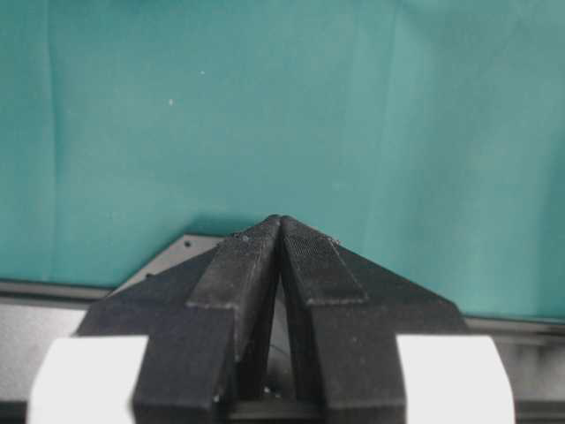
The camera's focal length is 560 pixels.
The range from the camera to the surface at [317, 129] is thirty-nine centimetres.
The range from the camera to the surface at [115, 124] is thirty-eight centimetres.
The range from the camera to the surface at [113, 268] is forty-one centimetres.
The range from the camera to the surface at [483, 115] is thirty-nine centimetres.
